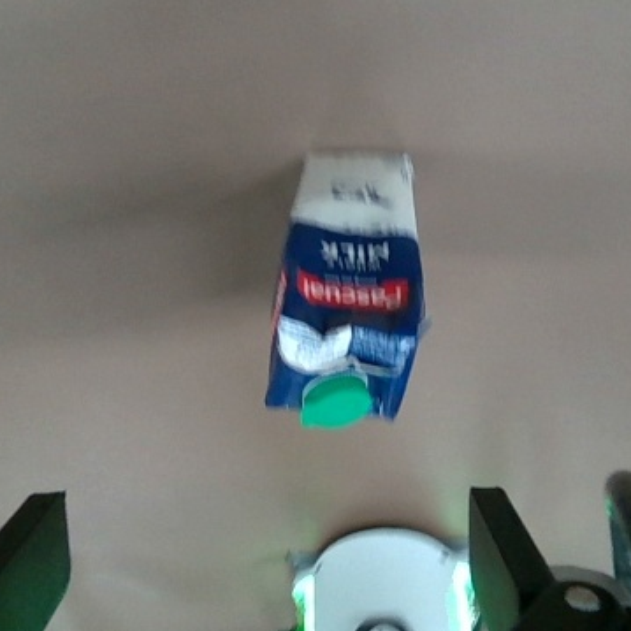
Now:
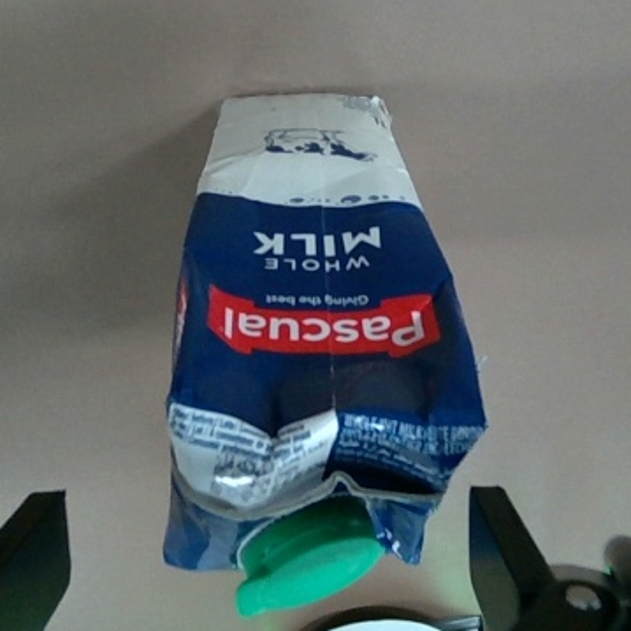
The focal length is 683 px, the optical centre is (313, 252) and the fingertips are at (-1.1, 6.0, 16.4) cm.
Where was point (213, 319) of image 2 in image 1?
[298, 283]
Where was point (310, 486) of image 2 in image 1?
[338, 360]
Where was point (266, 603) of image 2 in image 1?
[315, 420]
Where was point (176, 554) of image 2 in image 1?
[273, 397]
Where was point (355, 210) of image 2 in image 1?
[378, 233]
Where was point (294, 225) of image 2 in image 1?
[342, 239]
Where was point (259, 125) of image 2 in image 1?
[328, 174]
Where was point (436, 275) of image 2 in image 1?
[414, 272]
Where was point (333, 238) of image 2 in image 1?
[362, 247]
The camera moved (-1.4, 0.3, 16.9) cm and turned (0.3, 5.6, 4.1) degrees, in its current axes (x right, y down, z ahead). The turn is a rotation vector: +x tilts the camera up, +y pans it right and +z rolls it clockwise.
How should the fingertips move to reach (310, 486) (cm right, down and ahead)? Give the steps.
In image 1: (338, 360)
Lens distortion: small
Without the rotation = (338, 360) rotated by (-0.3, -5.6, -4.1) degrees = (279, 364)
Shift in y = 364 - 486 = -122 px
Pixels from centre = 364 - 252 = 112 px
Depth = (focal length × move down - pixels from centre × move ahead) / shift = (683 × 0.3 - 112 × 16.9) / (-122) = (204.9 - 1892.8) / (-122) = -1687.9 / (-122) = 13.8 cm
Right of the camera = (x - centre x) × depth / focal length = (310 - 313) × 13.8 / 683 = -0.1 cm
Down from the camera = (y - centre y) × depth / focal length = (486 - 252) × 13.8 / 683 = 4.7 cm
Offset = (right, down, depth) - fingertips = (-0.1, 4.7, 13.8) - (-1.1, 6.0, 16.4) = (1.0, -1.3, -2.6) cm
Between the fingers? maybe
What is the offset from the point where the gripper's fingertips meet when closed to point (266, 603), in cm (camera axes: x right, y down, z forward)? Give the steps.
In image 1: (315, 420)
Lens distortion: small
Without the rotation = (315, 420) rotated by (-0.3, -5.6, -4.1) degrees = (260, 426)
Shift in y = 426 - 603 = -177 px
Pixels from centre = 426 - 252 = 174 px
Depth = (focal length × move down - pixels from centre × move ahead) / shift = (683 × 0.3 - 174 × 16.9) / (-177) = (204.9 - 2940.6) / (-177) = -2735.7 / (-177) = 15.5 cm
Right of the camera = (x - centre x) × depth / focal length = (266 - 313) × 15.5 / 683 = -1.1 cm
Down from the camera = (y - centre y) × depth / focal length = (603 - 252) × 15.5 / 683 = 8.0 cm
Offset = (right, down, depth) - fingertips = (-1.1, 8.0, 15.5) - (-1.1, 6.0, 16.4) = (0.0, 2.0, -0.9) cm
Between the fingers? no
